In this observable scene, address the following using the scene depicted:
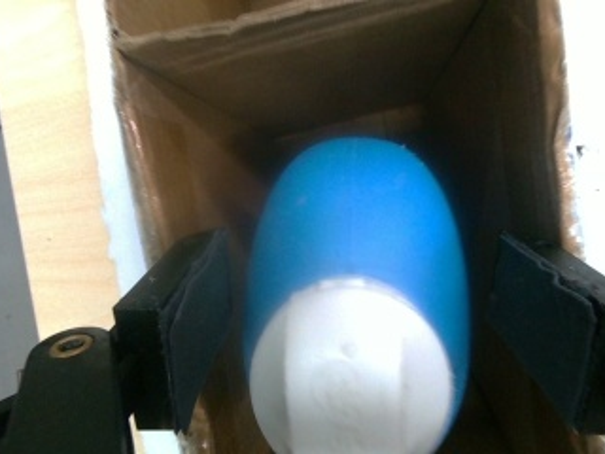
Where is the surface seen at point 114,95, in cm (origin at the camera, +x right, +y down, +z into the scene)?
(-4.4, -3.1, 9.8)

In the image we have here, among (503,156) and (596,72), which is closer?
(503,156)

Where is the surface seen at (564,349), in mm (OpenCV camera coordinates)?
(46, 22, 70)

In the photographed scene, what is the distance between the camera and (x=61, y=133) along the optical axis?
1.005 feet

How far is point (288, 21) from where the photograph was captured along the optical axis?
0.096 m

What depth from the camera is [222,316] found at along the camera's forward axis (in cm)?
9.3

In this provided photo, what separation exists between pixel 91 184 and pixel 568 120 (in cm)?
30.2

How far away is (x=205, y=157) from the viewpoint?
135mm

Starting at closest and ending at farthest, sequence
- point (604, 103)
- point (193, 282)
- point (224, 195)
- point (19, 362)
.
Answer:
point (193, 282)
point (224, 195)
point (604, 103)
point (19, 362)

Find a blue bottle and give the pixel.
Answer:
(363,256)

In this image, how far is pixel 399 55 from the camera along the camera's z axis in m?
0.136

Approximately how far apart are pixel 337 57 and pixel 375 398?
0.100m

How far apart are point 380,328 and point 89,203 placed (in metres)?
0.289

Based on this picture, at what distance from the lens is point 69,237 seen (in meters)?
0.308

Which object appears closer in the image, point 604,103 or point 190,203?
point 190,203

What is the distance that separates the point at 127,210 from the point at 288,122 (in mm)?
149

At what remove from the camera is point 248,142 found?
18.2cm

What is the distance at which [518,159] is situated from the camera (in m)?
0.101
